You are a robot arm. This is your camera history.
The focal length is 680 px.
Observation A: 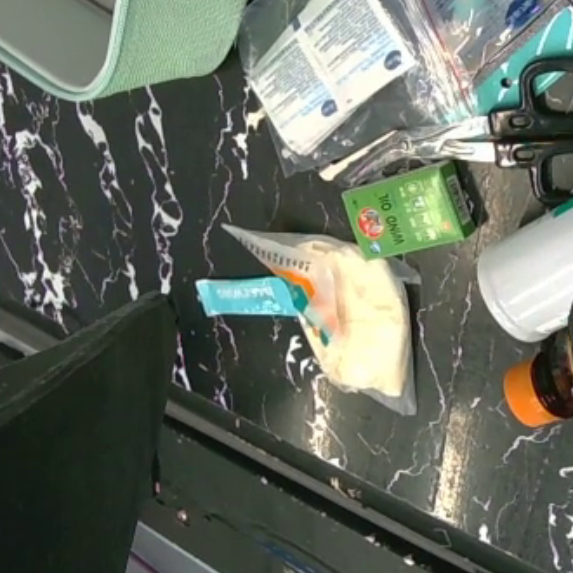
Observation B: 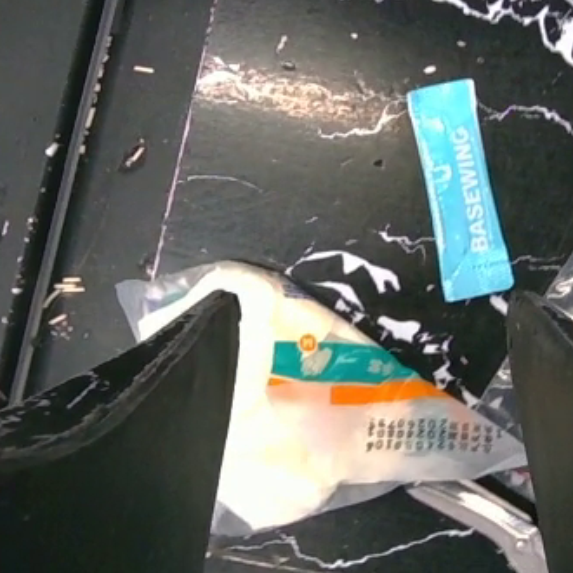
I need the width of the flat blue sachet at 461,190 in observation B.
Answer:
2.2 centimeters
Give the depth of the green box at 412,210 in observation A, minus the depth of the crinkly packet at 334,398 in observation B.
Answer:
9.2 centimeters
